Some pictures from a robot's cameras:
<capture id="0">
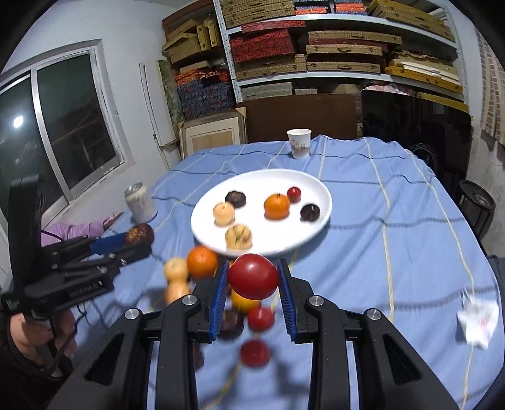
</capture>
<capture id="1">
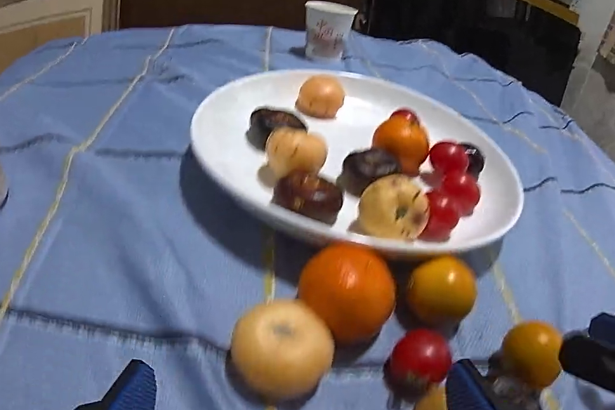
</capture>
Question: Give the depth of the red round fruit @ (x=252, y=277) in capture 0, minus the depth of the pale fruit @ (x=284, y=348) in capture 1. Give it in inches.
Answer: -1.8 inches

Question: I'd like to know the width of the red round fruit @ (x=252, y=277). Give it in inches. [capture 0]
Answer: 1.2 inches

